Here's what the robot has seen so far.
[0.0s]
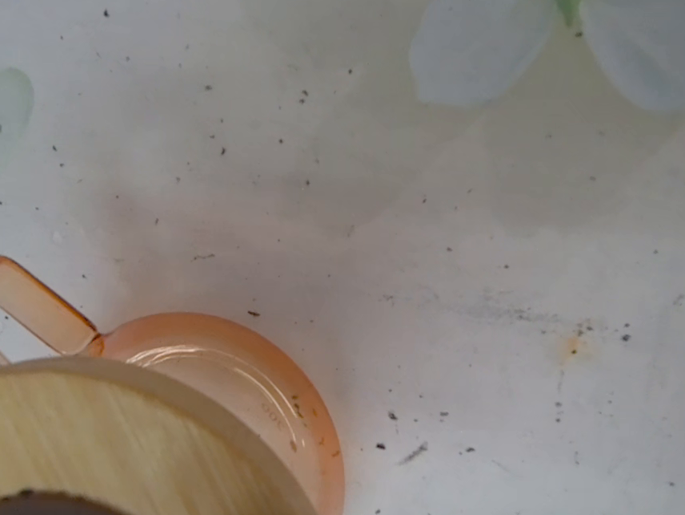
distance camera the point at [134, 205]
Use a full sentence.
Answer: In camera coordinates, the point at [134, 205] has a depth of 18.1 centimetres.
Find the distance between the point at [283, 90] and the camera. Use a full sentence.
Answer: The camera is separated from the point at [283, 90] by 18.2 centimetres.
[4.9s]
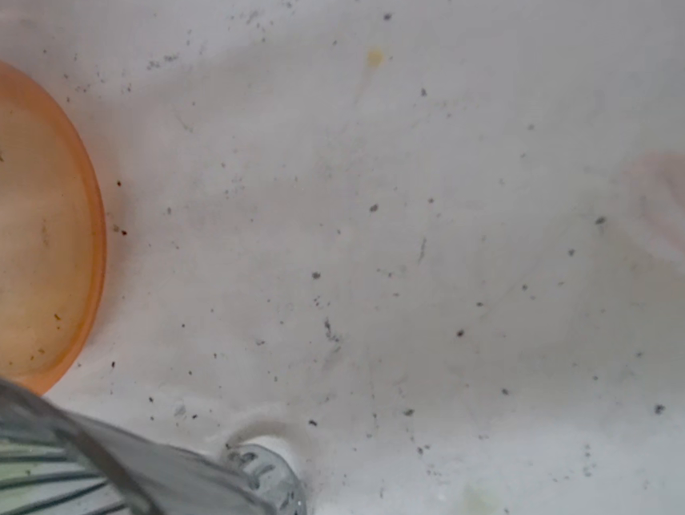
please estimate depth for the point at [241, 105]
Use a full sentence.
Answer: The camera depth at the point at [241, 105] is 16.1 centimetres.
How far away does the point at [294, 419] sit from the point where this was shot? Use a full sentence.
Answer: The distance between the camera and the point at [294, 419] comes out to 15.4 centimetres.
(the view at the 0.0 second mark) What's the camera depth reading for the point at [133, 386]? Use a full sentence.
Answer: The point at [133, 386] lies at roughly 7.8 centimetres from the camera.
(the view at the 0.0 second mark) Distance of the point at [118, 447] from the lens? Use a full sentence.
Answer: The depth of the point at [118, 447] is 7.7 centimetres.
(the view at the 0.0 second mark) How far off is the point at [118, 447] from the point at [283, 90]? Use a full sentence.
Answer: Between the point at [283, 90] and the point at [118, 447], the distance is 13.0 centimetres.
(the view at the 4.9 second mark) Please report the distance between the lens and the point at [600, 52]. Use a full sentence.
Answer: Measured from the camera, the point at [600, 52] is 14.6 centimetres away.
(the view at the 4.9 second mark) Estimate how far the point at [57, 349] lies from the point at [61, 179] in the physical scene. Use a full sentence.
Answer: The point at [61, 179] and the point at [57, 349] sit about 5.2 centimetres from each other.
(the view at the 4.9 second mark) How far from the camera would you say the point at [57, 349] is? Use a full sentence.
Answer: In camera coordinates, the point at [57, 349] has a depth of 16.8 centimetres.
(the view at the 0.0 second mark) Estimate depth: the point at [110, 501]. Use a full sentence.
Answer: The z-distance from the camera to the point at [110, 501] is 7.6 centimetres.
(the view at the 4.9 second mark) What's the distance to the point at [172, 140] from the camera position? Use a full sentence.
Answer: The point at [172, 140] appears at a camera distance of 16.4 centimetres.
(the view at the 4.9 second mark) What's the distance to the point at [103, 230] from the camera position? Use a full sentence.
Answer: The distance between the camera and the point at [103, 230] comes out to 16.7 centimetres.
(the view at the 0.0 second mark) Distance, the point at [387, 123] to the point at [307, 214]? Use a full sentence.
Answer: The vector from the point at [387, 123] to the point at [307, 214] has a length of 3.6 centimetres.
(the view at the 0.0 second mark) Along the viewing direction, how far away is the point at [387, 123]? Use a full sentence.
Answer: Relative to the camera, the point at [387, 123] sits at a depth of 18.2 centimetres.
